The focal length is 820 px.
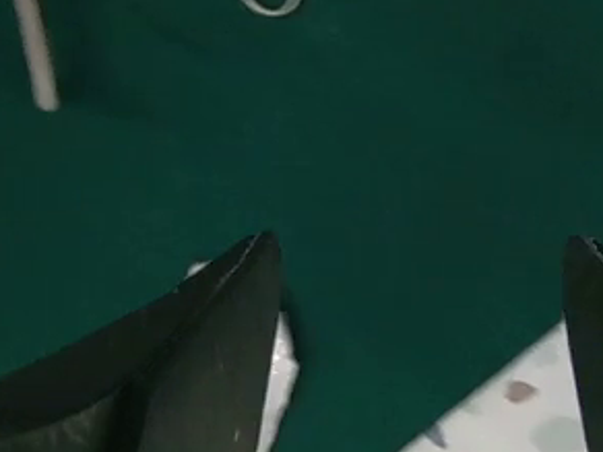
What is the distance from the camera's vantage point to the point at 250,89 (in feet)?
0.999

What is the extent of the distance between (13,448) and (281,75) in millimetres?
248

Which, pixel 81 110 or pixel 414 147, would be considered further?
pixel 81 110

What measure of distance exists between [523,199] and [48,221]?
19.6 cm

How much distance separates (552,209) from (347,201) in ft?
0.244

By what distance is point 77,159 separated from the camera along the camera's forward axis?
13.44 inches

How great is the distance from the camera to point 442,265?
290 millimetres

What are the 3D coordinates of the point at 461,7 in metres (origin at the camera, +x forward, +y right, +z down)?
(0.267, 0.054, -0.074)

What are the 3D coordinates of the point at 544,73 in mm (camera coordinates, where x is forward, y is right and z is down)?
(261, 81, -51)

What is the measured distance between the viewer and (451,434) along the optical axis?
0.307 meters

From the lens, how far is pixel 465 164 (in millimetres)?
278

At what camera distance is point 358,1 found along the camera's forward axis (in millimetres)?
281

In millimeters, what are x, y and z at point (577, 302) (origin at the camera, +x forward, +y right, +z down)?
(132, 46, 13)

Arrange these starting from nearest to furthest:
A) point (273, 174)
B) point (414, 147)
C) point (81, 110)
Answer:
point (414, 147)
point (273, 174)
point (81, 110)

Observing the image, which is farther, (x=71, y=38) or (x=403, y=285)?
(x=71, y=38)

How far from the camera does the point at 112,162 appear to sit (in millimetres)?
335

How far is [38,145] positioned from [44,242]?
41 mm

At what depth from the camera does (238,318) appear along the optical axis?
0.396ft

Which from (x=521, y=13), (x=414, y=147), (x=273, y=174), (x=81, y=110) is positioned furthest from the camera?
(x=81, y=110)

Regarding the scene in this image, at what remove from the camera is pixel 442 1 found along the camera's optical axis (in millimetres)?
269

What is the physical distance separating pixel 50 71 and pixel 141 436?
27.7 cm

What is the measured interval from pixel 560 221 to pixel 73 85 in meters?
0.197

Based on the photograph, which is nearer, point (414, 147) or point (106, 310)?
point (414, 147)
